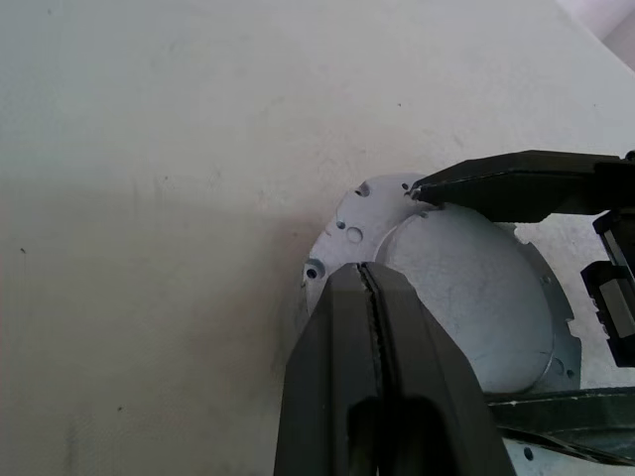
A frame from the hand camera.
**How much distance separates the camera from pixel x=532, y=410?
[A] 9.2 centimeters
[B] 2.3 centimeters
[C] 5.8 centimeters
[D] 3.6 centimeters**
[A]

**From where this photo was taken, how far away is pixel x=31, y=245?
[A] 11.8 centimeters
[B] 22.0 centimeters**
[A]

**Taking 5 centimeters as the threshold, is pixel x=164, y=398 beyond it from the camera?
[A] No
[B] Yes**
[B]

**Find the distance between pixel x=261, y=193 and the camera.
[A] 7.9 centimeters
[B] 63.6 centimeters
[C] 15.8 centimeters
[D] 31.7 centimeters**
[C]

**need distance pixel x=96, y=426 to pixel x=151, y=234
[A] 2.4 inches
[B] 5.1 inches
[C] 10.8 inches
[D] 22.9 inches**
[A]

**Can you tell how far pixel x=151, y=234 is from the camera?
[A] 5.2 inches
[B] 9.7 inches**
[A]

